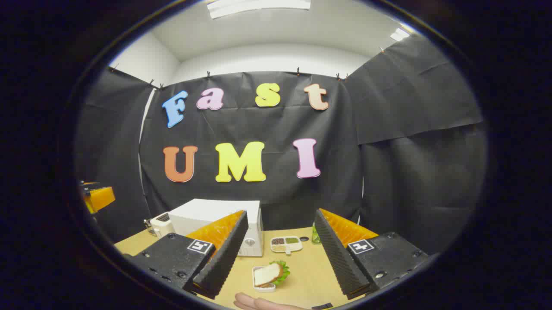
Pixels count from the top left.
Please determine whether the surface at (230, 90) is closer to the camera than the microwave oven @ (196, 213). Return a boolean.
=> False
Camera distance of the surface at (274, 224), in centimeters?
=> 84.7 centimeters.
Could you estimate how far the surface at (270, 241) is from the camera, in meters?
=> 0.614 meters.
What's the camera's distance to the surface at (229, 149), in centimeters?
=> 90.4 centimeters.
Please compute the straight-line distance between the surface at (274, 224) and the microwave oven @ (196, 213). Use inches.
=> 21.6 inches.
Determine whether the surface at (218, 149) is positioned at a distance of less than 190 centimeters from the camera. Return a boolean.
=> True
